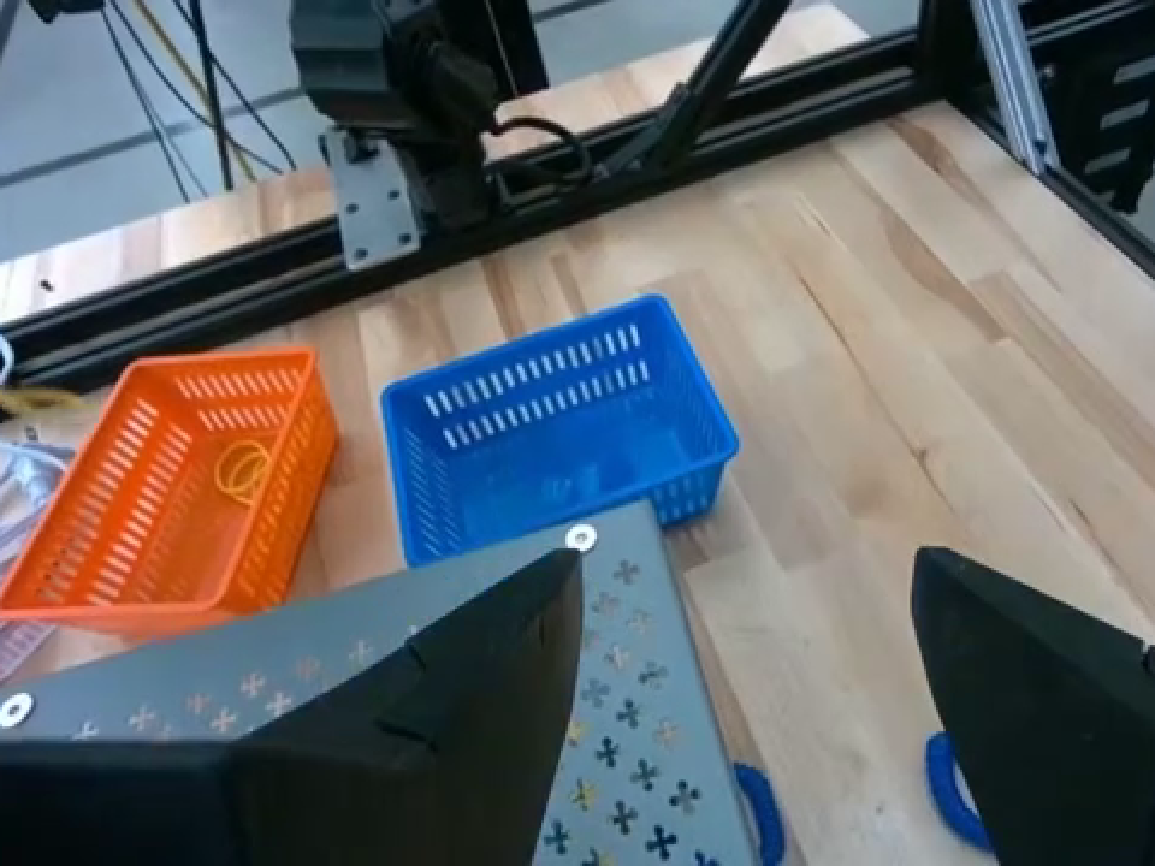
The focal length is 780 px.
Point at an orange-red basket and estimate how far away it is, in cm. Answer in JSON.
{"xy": [160, 491], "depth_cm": 42.9}
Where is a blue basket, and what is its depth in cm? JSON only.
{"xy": [557, 434], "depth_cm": 42.8}
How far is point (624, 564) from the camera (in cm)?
22.8
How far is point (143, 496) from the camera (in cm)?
42.0
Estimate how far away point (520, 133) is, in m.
0.601
